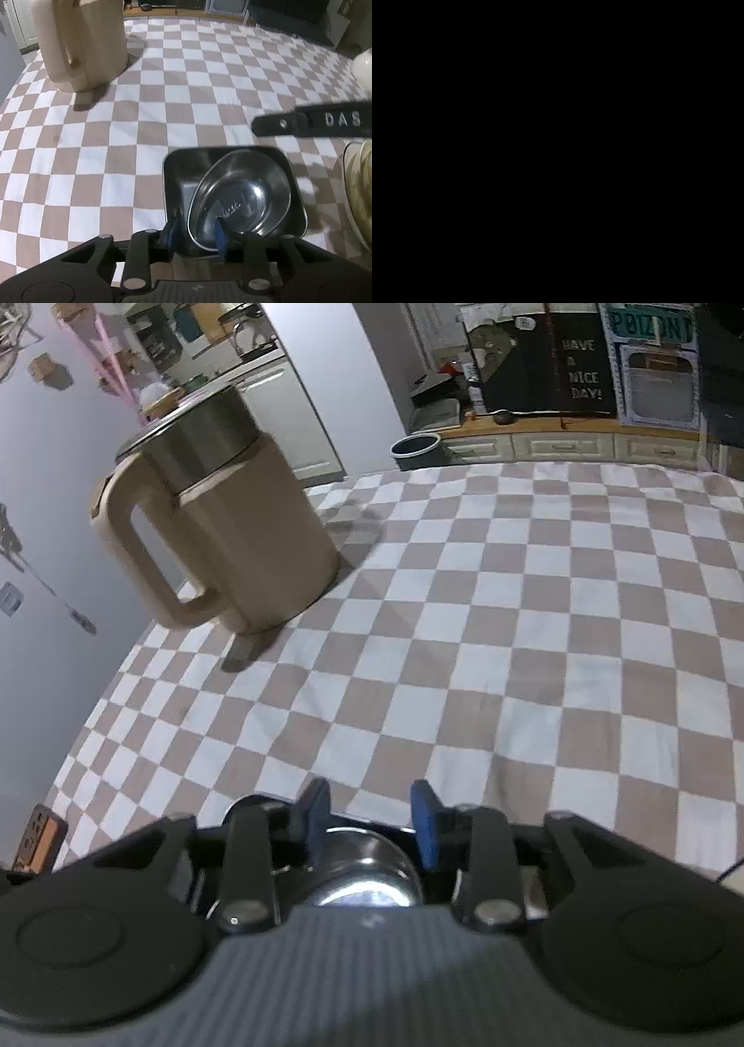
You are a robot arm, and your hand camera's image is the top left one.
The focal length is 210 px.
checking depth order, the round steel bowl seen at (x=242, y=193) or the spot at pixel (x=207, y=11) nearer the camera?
The closer one is the round steel bowl seen at (x=242, y=193).

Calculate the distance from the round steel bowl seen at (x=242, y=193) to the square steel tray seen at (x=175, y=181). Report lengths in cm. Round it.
Just about 7cm.

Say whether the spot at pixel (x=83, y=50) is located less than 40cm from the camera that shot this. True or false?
True.

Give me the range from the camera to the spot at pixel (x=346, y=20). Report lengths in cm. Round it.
Maybe 145cm.

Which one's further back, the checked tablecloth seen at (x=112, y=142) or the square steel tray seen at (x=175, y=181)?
I think the checked tablecloth.

